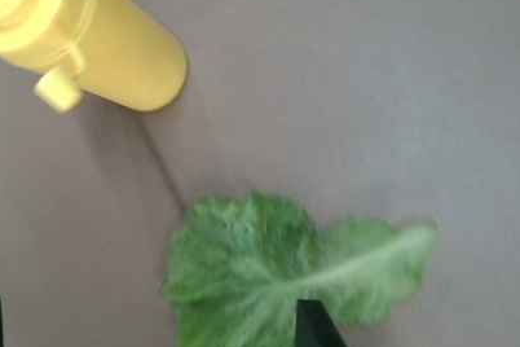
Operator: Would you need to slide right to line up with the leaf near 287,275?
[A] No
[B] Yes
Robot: [B]
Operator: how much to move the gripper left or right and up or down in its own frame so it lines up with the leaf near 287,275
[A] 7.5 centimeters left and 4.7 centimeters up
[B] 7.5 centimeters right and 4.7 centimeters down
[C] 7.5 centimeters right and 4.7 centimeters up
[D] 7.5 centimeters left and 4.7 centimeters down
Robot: [B]
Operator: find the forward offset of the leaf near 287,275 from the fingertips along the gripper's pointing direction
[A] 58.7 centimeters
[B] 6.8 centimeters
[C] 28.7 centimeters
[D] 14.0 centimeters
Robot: [D]
